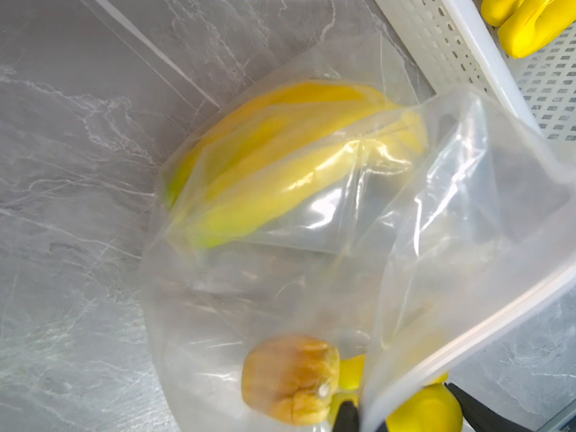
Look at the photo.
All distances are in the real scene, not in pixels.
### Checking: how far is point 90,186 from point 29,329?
approx. 7.9 cm

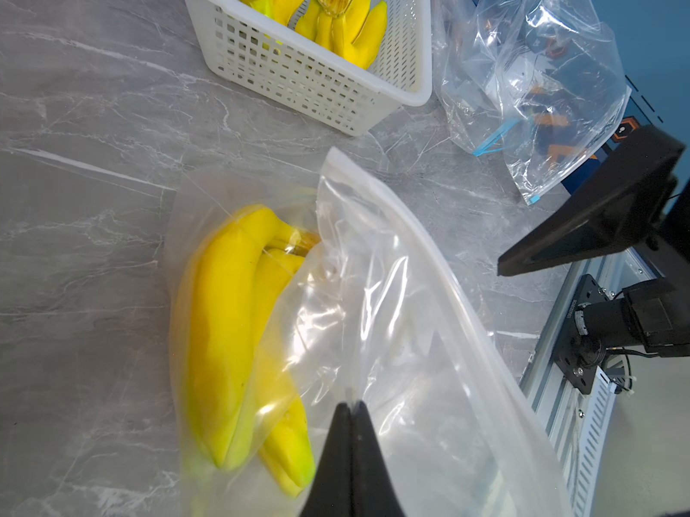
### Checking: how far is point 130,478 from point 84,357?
approx. 8.3 cm

